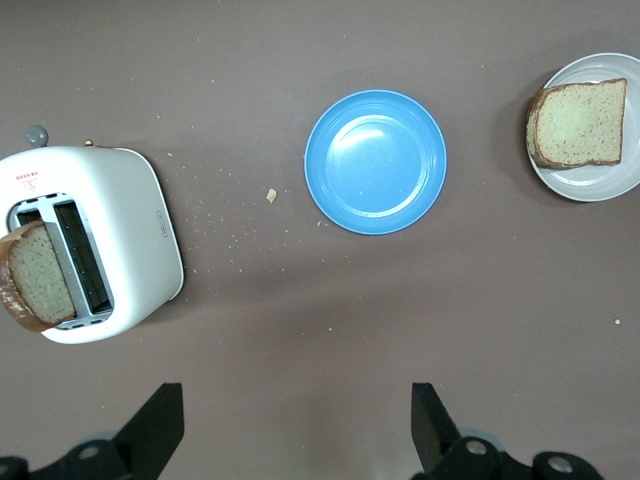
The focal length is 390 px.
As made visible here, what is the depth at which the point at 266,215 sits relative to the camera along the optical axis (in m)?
0.578

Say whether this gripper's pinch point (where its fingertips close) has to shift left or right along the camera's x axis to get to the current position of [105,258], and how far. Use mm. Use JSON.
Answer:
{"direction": "left", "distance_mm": 229}

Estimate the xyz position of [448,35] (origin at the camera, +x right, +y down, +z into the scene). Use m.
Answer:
(0.173, -0.289, 0.533)

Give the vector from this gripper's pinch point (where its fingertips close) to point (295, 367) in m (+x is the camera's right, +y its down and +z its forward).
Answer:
(-0.035, 0.137, 0.459)

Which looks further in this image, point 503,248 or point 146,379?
point 146,379

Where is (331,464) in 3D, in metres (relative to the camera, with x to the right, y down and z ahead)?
(0.014, 0.376, 0.656)

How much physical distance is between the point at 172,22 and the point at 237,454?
677 millimetres

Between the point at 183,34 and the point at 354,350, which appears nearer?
the point at 183,34

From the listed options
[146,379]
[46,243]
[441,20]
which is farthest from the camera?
[146,379]

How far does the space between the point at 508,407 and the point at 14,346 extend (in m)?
0.808

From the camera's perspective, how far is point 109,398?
24.95 inches

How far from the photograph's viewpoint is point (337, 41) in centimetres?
53.4

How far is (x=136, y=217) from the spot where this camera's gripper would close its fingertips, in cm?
38.7

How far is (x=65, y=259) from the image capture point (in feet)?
1.404

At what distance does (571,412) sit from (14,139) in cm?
96.4

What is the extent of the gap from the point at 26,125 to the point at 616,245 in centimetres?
89.2

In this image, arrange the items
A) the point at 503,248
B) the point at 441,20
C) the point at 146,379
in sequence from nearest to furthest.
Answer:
the point at 441,20, the point at 503,248, the point at 146,379

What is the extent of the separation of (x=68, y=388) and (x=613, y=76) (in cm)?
95.1

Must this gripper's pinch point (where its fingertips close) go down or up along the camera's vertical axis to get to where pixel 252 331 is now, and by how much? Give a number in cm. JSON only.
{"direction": "down", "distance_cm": 7.6}

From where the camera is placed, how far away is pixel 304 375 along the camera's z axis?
626mm

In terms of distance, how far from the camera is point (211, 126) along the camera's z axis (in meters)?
0.554

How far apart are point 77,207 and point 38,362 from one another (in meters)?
0.365

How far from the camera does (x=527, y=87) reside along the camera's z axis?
545mm

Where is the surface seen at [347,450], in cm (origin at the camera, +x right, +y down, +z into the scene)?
(4.1, 34.9, 65.1)

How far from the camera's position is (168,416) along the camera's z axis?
0.137 m

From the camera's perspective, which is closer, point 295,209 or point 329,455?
point 295,209

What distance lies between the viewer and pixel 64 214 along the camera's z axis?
0.438 m
